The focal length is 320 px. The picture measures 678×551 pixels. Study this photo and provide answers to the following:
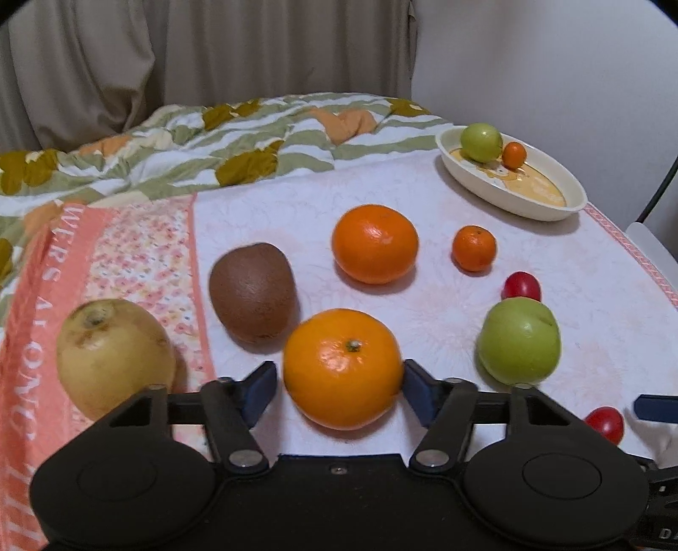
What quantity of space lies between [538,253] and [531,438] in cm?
25.0

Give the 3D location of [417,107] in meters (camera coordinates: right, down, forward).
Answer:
(0.297, -0.716, 1.027)

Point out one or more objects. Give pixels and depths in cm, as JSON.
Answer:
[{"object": "small mandarin", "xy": [473, 248], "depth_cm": 21.6}, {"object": "striped leafy blanket", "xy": [254, 140], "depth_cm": 76.1}, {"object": "loose green apple", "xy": [519, 339], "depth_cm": 14.4}, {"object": "kiwi", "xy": [252, 293], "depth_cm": 16.8}, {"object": "yellow fruit", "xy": [115, 356], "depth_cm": 11.7}]

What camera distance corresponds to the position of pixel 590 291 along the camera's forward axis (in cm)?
22.6

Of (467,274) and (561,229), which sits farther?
(561,229)

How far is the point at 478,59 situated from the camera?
0.820 m

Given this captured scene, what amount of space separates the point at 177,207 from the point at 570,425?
1.099 feet

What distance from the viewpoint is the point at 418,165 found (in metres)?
0.340

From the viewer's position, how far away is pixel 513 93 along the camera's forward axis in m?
0.769

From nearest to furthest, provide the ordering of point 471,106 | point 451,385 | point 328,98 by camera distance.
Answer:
1. point 451,385
2. point 471,106
3. point 328,98

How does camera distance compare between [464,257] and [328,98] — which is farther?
[328,98]

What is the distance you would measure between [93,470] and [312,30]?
1.501 m

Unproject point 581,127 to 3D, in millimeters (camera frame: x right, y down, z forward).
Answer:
(690, -477, 605)

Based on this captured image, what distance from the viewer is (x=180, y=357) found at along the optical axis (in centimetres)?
17.6

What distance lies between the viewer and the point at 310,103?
1.015m

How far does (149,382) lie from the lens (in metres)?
0.130

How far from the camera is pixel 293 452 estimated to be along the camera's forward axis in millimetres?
146

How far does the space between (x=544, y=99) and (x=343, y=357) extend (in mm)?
1040
